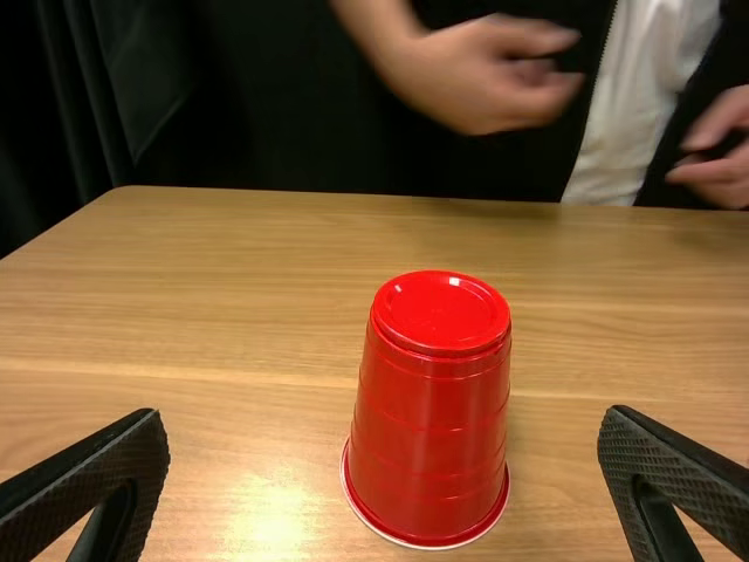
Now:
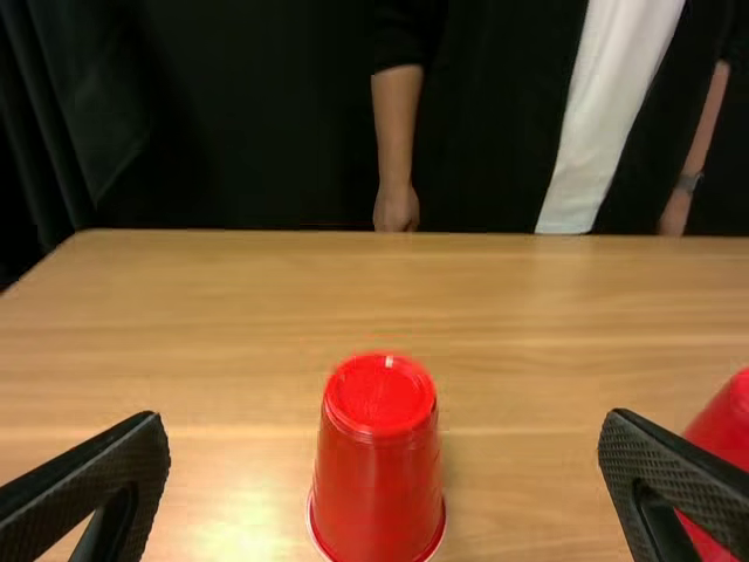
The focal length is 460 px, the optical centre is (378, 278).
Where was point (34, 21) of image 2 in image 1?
out of view
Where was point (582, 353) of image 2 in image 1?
[657, 321]
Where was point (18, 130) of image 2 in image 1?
[62, 83]
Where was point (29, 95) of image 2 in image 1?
[75, 46]
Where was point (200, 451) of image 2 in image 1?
[226, 395]
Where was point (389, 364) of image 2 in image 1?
[450, 281]
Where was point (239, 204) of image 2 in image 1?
[278, 167]
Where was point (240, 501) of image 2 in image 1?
[267, 449]
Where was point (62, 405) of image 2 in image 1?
[84, 342]
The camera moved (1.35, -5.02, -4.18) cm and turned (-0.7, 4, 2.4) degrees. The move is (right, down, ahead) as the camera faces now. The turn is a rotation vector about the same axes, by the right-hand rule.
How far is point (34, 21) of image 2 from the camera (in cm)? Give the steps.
In image 1: out of view, so can't triangulate
Depth ≈ 56.8 cm
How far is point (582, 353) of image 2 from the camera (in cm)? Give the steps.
In image 1: (657, 321)
Lens distortion: small
With the camera's turn undone = (657, 321) rotated by (0.7, -4, -2.4) degrees = (616, 303)
Parallax in y = 303 - 353 = -50 px
Pixels from centre = 303 - 278 = 25 px
Depth = (focal length · move down - pixels from centre · move ahead) / parallax = (460 · (-5.02) - 25 · (-4.18)) / (-50) = (-2309.2 - (-104.5)) / (-50) = -2204.7 / (-50) = 44.1 cm
